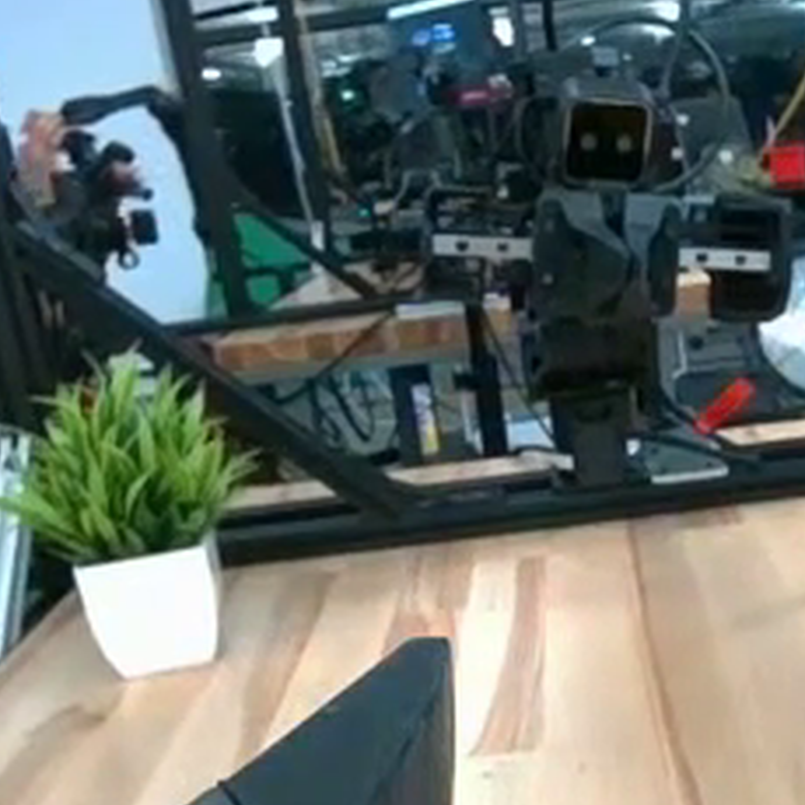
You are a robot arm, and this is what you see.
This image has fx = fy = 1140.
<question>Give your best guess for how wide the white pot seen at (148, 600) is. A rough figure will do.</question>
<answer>~3 in</answer>
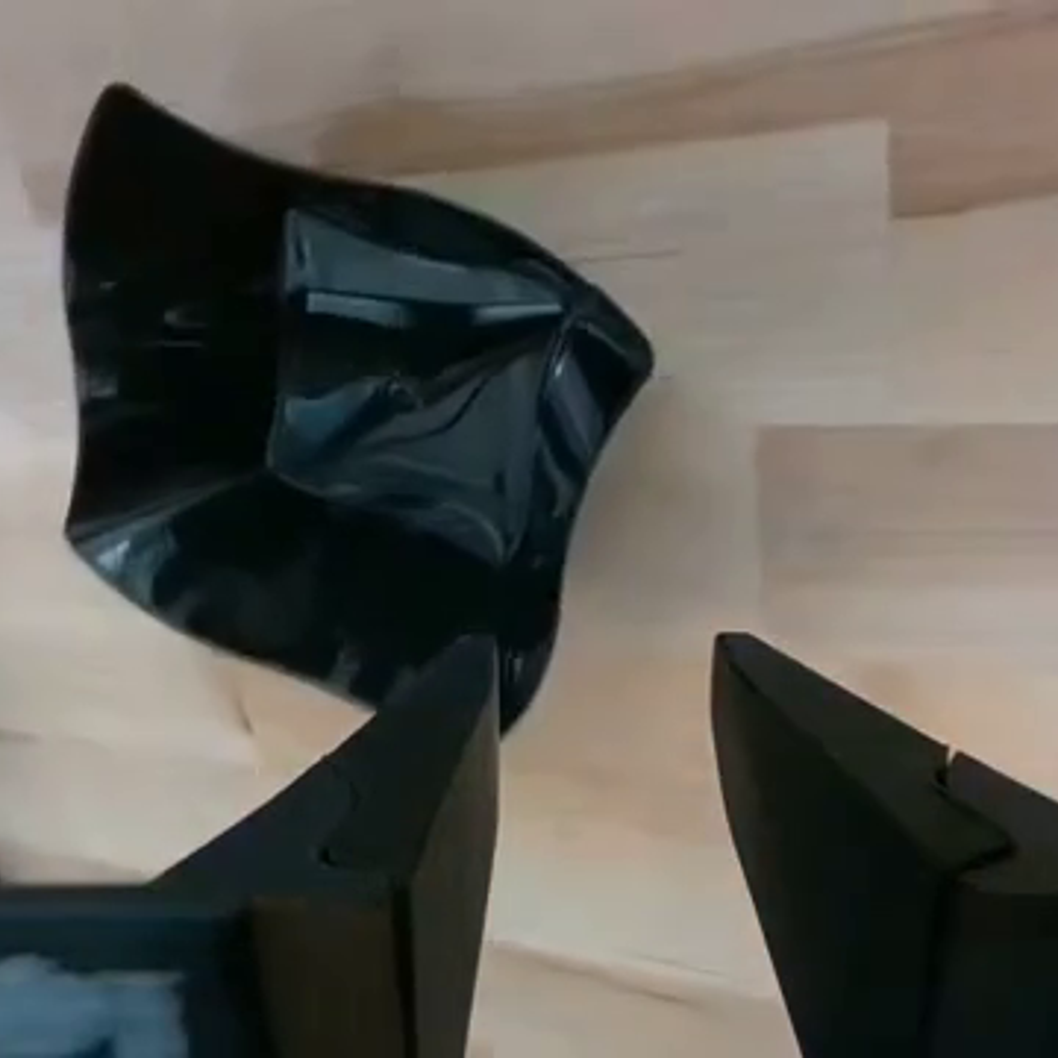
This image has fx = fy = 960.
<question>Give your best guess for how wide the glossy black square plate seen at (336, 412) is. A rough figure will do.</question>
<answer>~3 in</answer>
